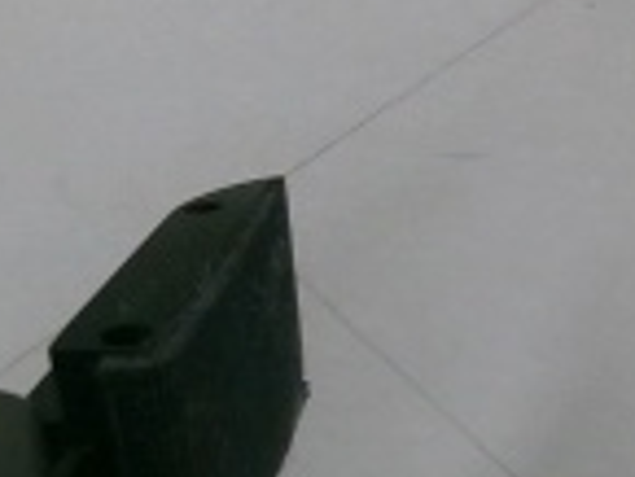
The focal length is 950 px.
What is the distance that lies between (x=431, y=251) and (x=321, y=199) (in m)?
0.025

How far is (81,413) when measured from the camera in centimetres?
8.0

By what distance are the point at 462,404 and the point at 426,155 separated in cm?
5.6

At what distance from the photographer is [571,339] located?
6.39 inches

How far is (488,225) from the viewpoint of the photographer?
0.180 meters

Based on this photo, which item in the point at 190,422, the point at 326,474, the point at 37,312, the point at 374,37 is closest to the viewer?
the point at 190,422

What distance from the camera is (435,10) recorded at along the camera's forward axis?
217 millimetres

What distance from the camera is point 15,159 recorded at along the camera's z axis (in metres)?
0.204

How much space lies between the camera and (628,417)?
0.152 metres

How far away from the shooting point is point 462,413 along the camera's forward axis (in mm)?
157

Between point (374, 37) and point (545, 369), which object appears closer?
point (545, 369)

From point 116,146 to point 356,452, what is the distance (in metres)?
0.084

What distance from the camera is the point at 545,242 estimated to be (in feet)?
0.576

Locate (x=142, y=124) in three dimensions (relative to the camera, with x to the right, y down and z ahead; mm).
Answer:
(-34, -22, 206)

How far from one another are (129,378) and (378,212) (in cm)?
11.3

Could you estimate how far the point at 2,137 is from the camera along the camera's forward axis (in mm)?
208

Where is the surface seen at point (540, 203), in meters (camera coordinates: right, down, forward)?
(0.043, -0.007, 0.181)

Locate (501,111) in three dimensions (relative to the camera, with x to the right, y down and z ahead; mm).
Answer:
(38, -26, 197)

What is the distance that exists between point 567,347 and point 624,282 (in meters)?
0.018

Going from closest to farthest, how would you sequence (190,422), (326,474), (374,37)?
(190,422), (326,474), (374,37)

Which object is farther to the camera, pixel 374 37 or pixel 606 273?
pixel 374 37

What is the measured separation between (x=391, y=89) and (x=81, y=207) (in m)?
0.066

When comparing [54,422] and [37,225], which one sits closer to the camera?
[54,422]
